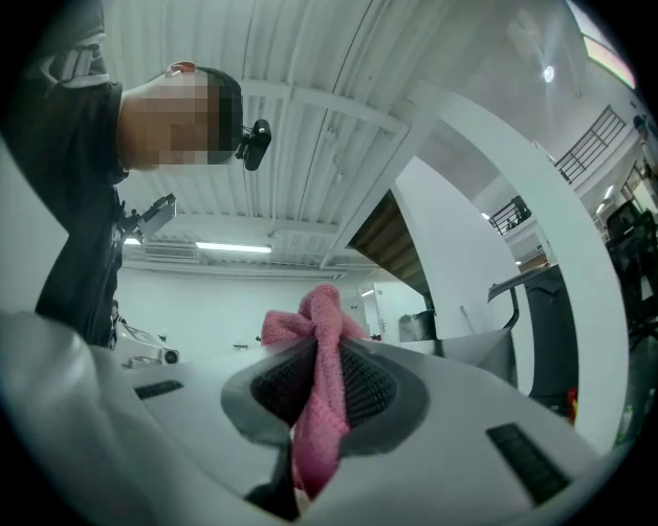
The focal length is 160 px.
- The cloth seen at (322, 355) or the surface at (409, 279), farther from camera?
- the surface at (409, 279)
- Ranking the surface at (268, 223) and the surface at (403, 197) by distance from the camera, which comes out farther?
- the surface at (268, 223)
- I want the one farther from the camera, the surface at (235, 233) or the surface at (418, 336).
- the surface at (235, 233)
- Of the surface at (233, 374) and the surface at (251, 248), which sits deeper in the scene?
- the surface at (251, 248)
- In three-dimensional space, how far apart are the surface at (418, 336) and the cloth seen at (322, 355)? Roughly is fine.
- 2.6 m
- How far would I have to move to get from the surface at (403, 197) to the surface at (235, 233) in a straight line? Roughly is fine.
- 2.6 m
